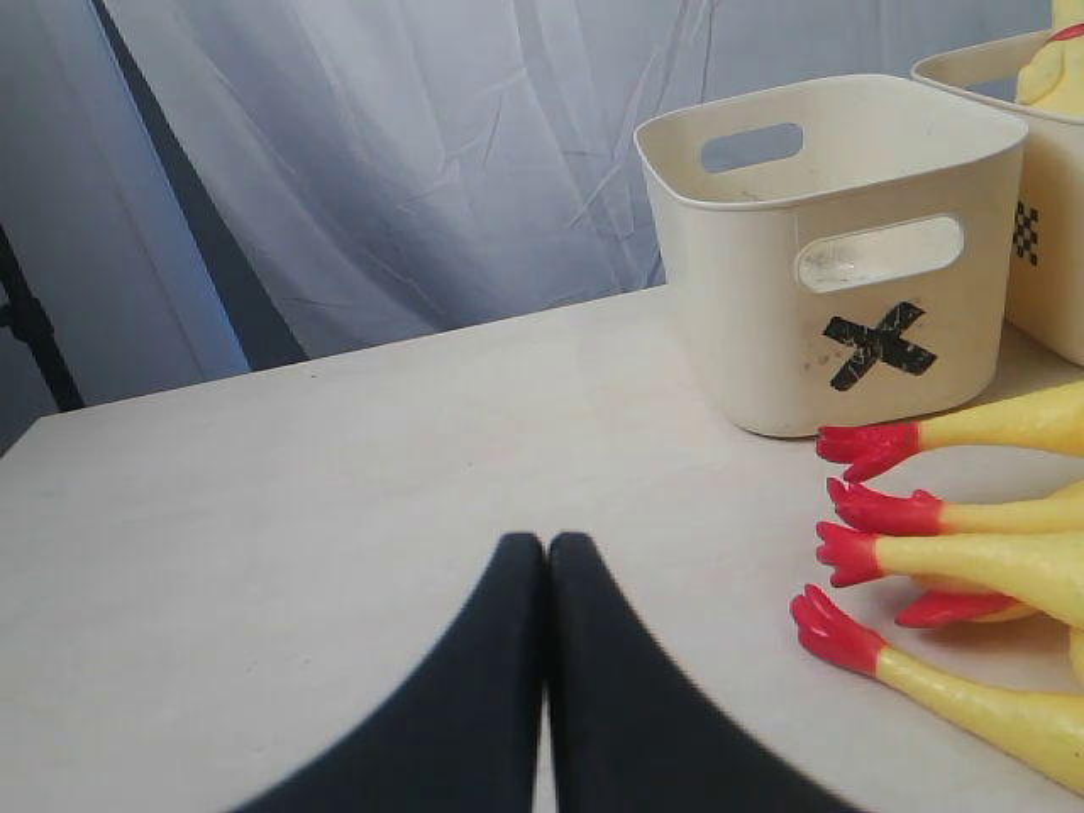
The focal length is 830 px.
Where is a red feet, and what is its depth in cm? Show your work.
Location: (830, 634)
Opposite edges: (819, 657), (849, 618)
Span in pixels = sqrt((849 - 819)**2 + (657 - 618)**2) = 49 px
Physical span ~ 2.0 cm
Depth = focal length * physical span / span in pixels = 830 * 2.0 / 49 = 33.9 cm
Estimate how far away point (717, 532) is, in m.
0.42
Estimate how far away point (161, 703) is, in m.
0.39
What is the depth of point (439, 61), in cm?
75.9
